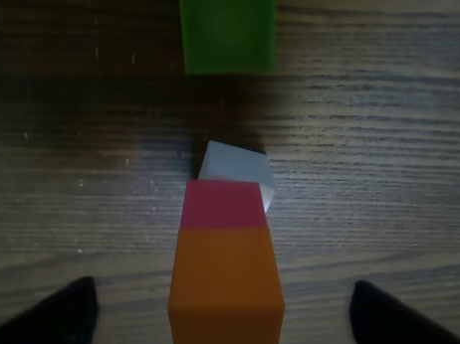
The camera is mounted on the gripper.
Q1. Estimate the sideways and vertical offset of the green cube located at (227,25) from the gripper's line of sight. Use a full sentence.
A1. The horizontal and vertical correction to target the green cube located at (227,25) is 0.0 inches to the right and 2.9 inches up.

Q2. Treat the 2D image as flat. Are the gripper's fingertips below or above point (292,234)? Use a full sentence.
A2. The gripper's fingertips appear below point (292,234) in the 2D image.

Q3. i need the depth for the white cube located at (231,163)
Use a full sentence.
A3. The z-distance from the camera to the white cube located at (231,163) is 4.9 inches.

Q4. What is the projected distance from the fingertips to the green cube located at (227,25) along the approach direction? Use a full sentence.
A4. For the fingertips to be even with the green cube located at (227,25), the arm must advance 1.0 inches.

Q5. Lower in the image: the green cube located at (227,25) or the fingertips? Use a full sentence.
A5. The fingertips are lower in the image.

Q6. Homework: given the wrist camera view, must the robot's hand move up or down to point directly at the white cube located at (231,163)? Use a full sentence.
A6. Judging by the wrist camera, the tool tip reaches alignment with the white cube located at (231,163) by moving up.

